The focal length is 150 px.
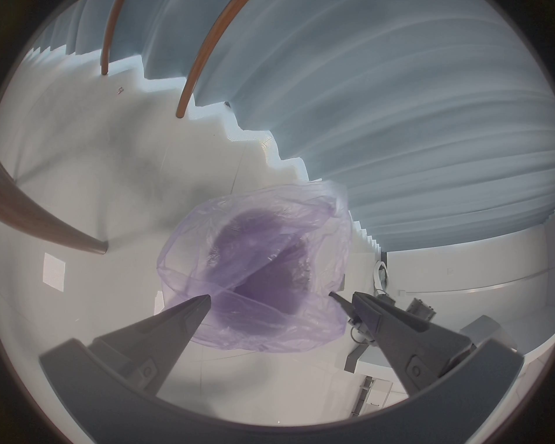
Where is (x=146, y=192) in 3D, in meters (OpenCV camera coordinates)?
(-0.321, -0.071, 0.296)

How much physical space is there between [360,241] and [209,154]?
1348 millimetres

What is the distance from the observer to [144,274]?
0.880 feet

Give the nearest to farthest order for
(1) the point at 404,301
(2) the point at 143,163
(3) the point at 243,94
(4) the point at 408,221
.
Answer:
(2) the point at 143,163 < (3) the point at 243,94 < (4) the point at 408,221 < (1) the point at 404,301

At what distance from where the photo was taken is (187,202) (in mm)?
370

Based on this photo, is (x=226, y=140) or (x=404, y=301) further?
(x=404, y=301)

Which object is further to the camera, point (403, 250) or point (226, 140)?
point (403, 250)

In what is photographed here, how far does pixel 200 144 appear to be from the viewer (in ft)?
1.348

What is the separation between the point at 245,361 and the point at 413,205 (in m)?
1.144

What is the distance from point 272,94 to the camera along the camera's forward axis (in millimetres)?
351

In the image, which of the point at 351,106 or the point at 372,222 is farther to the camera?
the point at 372,222

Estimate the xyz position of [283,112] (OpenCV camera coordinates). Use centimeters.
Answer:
(1.9, -36.5, 43.9)

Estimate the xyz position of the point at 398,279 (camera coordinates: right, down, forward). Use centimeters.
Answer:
(160.5, 76.7, 160.8)

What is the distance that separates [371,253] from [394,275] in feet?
2.212

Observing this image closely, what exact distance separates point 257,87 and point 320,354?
1216 mm

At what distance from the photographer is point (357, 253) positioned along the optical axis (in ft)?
3.808

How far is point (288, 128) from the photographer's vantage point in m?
0.526

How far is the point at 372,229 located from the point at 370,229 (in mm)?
10

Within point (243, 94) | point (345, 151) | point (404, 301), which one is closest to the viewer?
point (243, 94)

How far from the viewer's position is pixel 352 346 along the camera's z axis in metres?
0.985

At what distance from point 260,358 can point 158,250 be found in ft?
1.591

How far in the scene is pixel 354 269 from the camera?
1.087 metres

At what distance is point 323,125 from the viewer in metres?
0.446
